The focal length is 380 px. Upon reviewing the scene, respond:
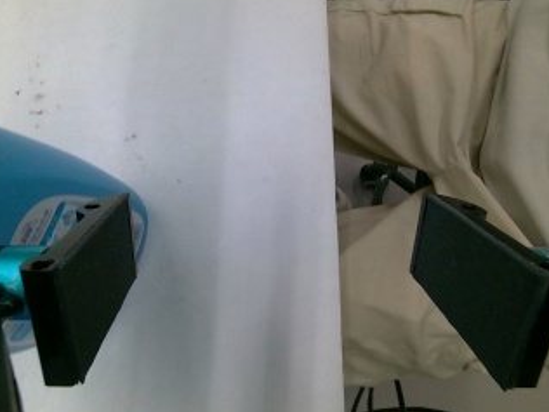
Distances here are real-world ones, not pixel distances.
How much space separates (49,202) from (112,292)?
5.4 cm

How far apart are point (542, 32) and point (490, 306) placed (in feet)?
1.16

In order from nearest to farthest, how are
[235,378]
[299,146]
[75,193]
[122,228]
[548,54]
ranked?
[122,228] < [75,193] < [235,378] < [299,146] < [548,54]

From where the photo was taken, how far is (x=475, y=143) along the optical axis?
375 millimetres

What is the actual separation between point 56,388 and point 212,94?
195 mm

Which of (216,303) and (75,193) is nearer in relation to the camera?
(75,193)

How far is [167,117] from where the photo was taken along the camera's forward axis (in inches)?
9.02

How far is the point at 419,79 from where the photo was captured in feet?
1.22

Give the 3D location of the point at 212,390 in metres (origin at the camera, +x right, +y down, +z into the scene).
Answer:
(-0.035, 0.102, 0.206)

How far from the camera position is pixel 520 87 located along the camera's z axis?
1.133 feet

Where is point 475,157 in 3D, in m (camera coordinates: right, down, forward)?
(0.191, -0.047, 0.378)

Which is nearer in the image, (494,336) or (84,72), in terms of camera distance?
(494,336)

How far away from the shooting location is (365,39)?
379 mm

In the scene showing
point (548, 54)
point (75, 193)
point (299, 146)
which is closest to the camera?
point (75, 193)

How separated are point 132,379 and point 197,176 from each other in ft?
0.40

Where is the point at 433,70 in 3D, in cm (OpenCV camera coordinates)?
(14.9, -12.8, 36.9)

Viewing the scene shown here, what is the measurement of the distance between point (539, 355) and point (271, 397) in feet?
0.53

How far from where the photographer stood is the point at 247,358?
0.688 feet

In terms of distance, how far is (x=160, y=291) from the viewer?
0.21 meters

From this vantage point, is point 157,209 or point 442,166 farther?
point 442,166

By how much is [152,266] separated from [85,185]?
8.7cm

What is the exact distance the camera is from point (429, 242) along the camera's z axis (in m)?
0.11

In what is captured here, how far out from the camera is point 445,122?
36.8 cm
